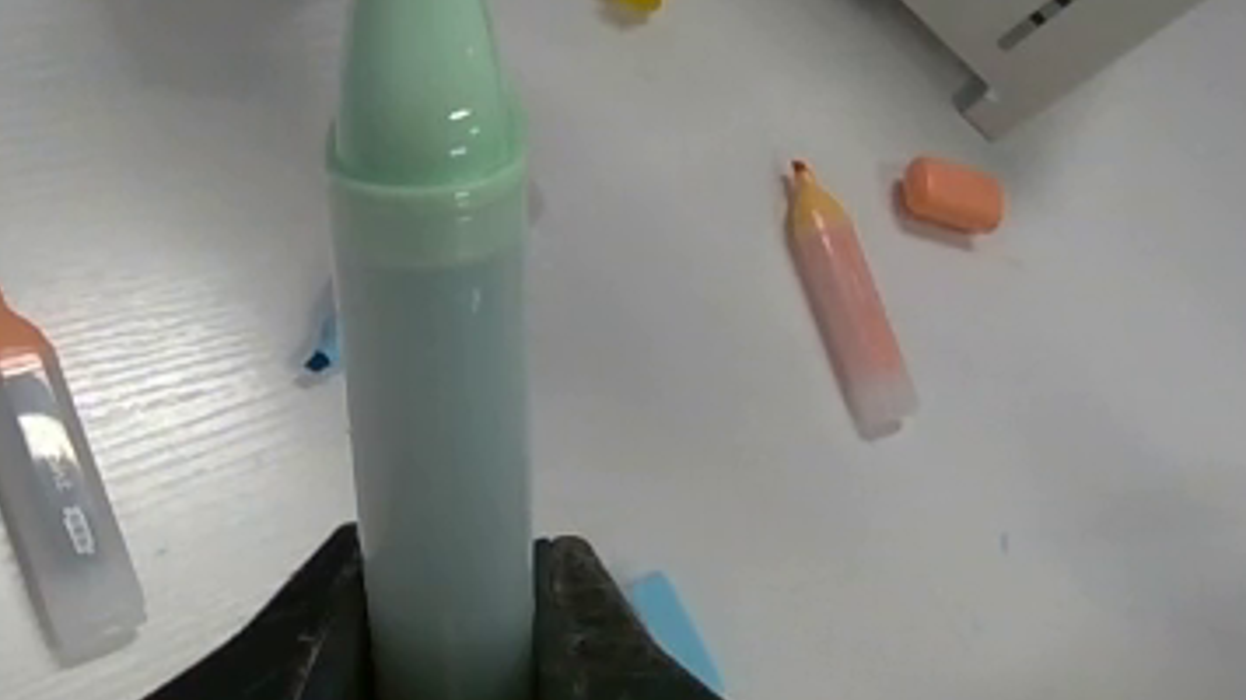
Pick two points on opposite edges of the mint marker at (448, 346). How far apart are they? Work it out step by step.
Physical span: about 1.3 cm
Edges: (343, 348), (522, 345)
Span in the image = sqrt((522 - 343)^2 + (348 - 345)^2) = 179 px
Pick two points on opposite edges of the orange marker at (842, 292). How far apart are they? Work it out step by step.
Physical span: about 10.4 cm
Edges: (794, 163), (893, 429)
Span in the image = sqrt((893 - 794)^2 + (429 - 163)^2) = 284 px
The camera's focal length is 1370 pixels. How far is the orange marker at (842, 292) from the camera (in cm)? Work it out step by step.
Depth = focal length * physical span / span in the image = 1370 * 10.4 / 284 = 50.2 cm
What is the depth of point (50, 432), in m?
0.348
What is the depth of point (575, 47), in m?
0.485
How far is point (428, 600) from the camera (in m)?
0.108
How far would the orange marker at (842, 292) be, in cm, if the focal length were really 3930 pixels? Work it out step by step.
Depth = focal length * physical span / span in the image = 3930 * 10.4 / 284 = 143.9 cm
